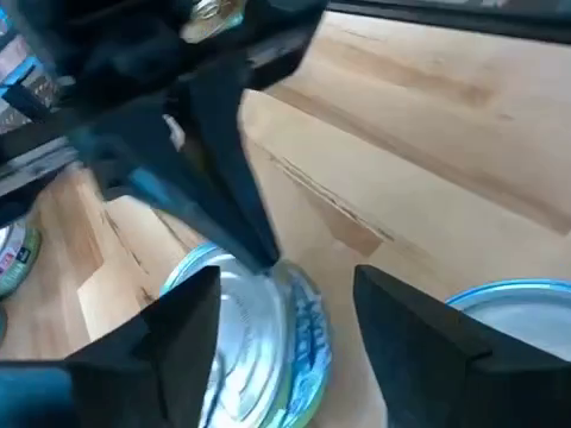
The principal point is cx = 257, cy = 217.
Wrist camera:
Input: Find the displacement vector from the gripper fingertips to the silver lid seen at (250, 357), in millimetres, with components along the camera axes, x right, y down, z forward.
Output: (-13, 33, 33)
